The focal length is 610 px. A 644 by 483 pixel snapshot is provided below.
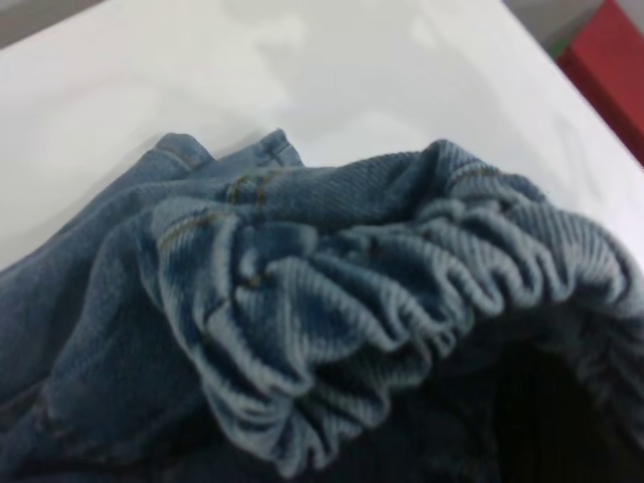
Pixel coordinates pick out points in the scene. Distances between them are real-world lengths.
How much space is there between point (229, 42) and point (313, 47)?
0.058 metres

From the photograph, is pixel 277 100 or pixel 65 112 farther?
pixel 277 100

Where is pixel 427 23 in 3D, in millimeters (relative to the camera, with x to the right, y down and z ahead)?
(72, -166, 457)

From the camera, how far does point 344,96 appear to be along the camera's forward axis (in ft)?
1.263

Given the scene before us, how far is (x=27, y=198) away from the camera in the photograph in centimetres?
26.4

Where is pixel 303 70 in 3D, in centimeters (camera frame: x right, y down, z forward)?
(-1.6, -10.8, 37.5)

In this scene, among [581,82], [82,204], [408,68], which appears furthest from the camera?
[581,82]

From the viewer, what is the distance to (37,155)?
0.273 m

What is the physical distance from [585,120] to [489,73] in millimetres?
106

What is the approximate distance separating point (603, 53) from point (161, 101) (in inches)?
47.56

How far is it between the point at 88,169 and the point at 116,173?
0.012m

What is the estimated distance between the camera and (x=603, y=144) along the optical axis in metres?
0.521

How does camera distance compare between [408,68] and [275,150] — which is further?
[408,68]

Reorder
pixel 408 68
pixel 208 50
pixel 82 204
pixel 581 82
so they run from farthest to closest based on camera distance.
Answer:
pixel 581 82 > pixel 408 68 > pixel 208 50 > pixel 82 204

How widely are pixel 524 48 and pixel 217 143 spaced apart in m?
0.309

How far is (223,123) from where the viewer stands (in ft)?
1.084

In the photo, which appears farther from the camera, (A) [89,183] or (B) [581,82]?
(B) [581,82]

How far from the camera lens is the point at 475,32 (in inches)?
19.08

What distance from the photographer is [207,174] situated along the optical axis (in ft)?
0.978

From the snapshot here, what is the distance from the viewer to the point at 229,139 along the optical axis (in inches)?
12.92

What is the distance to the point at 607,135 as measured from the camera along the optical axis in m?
0.530

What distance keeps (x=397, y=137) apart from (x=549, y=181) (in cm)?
14.0

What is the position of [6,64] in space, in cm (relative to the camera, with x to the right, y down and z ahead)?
(-14.6, -8.3, 28.2)
